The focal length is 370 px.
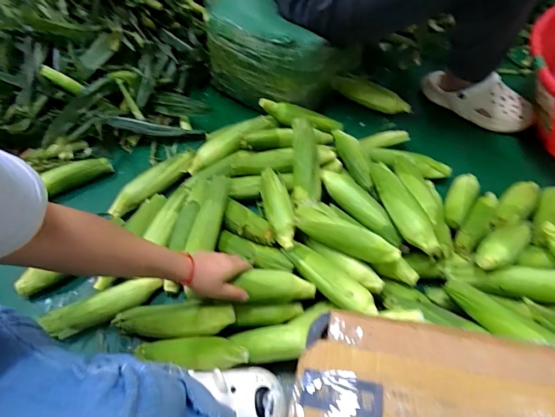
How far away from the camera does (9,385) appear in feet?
0.864

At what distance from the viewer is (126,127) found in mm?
932

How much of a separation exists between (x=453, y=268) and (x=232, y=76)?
70.5 cm

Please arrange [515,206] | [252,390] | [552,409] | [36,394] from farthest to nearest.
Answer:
[515,206] → [252,390] → [552,409] → [36,394]

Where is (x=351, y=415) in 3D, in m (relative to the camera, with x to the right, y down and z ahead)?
(0.074, 0.207, 0.372)

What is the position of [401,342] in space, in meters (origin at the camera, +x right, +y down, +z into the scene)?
(0.139, 0.149, 0.415)

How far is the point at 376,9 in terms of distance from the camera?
844 mm

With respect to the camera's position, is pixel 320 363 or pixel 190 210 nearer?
pixel 320 363

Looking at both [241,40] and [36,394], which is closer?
[36,394]

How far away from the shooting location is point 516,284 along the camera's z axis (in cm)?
65.6

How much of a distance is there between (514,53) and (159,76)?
1089mm

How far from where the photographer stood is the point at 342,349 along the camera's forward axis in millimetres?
404

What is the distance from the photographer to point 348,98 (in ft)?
3.402

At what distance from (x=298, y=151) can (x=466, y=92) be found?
0.528m

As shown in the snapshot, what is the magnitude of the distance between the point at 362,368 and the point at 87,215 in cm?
36.4

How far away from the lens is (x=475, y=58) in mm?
898

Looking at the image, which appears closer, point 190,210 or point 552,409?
point 552,409

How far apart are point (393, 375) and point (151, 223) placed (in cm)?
58.7

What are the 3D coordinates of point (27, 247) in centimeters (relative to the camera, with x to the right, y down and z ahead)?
(-26.4, 4.1, 39.4)

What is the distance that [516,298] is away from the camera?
66.4 centimetres

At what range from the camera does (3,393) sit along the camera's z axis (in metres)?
0.255

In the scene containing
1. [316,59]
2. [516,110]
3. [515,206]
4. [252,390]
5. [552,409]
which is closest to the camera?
[552,409]

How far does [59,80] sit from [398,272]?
34.75 inches
